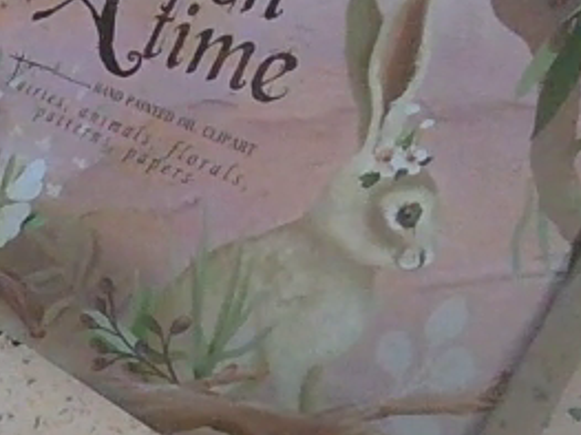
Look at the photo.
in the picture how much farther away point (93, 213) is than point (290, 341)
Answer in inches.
1.0 inches
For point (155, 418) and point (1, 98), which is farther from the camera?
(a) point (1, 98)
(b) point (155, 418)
(a)
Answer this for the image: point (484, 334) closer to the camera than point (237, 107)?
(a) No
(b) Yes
(b)
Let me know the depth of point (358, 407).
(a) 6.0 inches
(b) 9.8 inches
(a)
